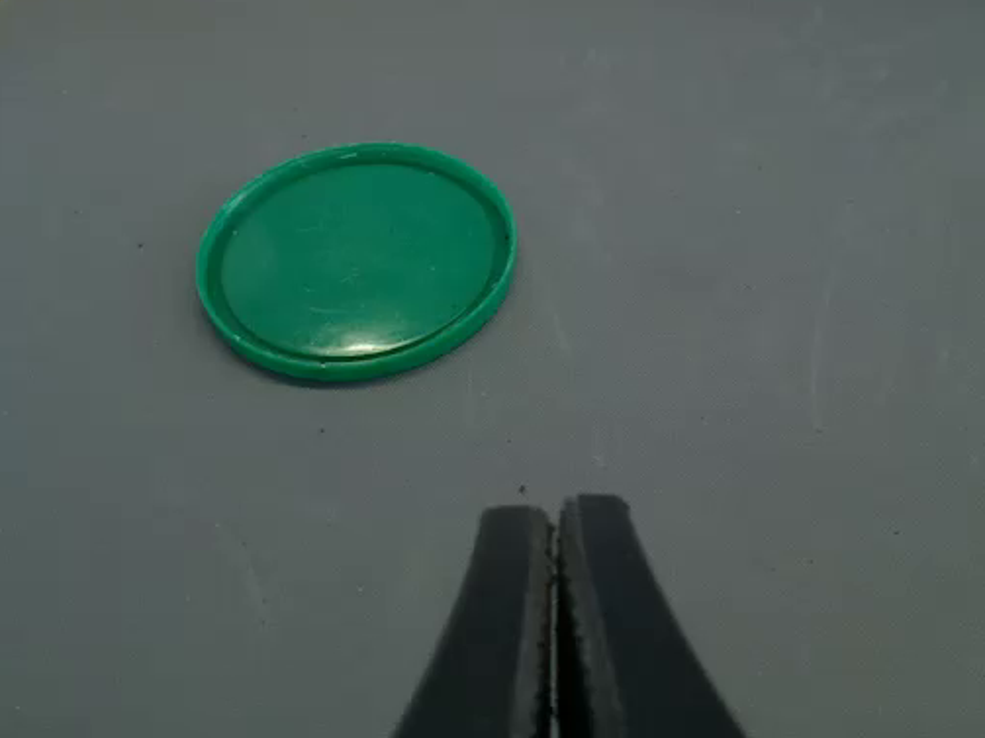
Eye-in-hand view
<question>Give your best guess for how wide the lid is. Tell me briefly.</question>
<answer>About 3.4 in, judging by the image.</answer>
